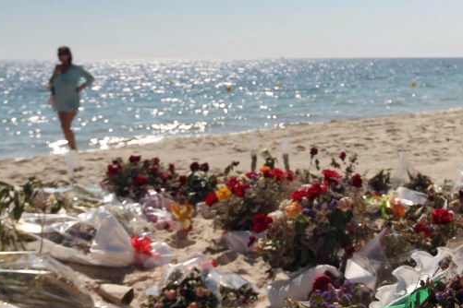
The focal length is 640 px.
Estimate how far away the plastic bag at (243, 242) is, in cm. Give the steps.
Edges: (221, 238), (260, 238)
True size ~ 31.2 cm
Size in the image = 260 - 221 = 39 px
Distance from the camera = focal length * true size / size in the image = 640 * 31.2 / 39 = 512.0 cm
